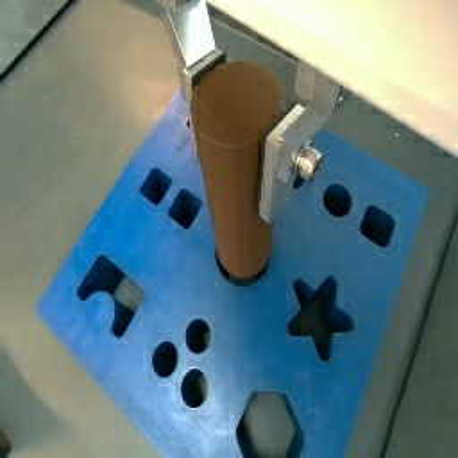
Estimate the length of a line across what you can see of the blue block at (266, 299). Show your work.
Physical span ≈ 23.6 cm
Edges: (81, 239), (380, 337)
Span in the image = √((380 − 81)² + (337 − 239)²) = 315 px
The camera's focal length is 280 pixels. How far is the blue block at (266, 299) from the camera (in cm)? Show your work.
Depth = focal length × physical span / span in the image = 280 × 23.6 / 315 = 21.0 cm
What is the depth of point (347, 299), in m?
0.199
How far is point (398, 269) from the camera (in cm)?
20.3
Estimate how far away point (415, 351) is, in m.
0.223
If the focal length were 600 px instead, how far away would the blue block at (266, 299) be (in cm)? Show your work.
Depth = focal length × physical span / span in the image = 600 × 23.6 / 315 = 45.0 cm
